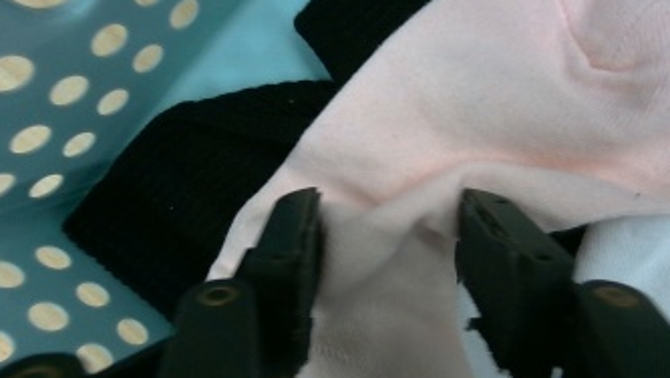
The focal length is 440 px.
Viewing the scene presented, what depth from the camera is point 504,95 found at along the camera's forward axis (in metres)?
0.09

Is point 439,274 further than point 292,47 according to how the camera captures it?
No

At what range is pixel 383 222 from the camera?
8.9cm

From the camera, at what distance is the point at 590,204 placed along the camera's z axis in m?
0.08

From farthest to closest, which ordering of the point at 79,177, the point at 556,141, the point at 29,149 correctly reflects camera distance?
1. the point at 79,177
2. the point at 29,149
3. the point at 556,141

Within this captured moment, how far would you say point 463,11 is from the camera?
3.67 inches

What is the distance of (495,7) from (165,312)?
0.406ft

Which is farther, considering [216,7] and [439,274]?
[216,7]

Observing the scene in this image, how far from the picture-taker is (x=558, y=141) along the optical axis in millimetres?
81

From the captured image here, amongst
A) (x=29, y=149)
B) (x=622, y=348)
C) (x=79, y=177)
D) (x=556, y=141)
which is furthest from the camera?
(x=79, y=177)

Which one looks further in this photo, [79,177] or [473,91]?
[79,177]

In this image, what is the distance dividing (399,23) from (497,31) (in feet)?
0.09

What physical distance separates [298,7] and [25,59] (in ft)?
0.23

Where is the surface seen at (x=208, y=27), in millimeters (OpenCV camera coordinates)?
(-36, -46, 126)

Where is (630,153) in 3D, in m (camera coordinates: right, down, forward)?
(0.063, -0.008, 0.091)

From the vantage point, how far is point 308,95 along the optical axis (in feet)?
0.39

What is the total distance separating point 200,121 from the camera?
0.12 m

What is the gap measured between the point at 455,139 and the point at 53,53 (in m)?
0.08

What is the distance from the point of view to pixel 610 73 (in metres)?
0.09

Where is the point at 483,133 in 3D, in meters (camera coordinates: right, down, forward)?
(0.030, -0.011, 0.086)

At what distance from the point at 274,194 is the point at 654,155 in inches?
3.26

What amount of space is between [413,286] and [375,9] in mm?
73

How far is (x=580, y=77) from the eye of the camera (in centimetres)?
9.6
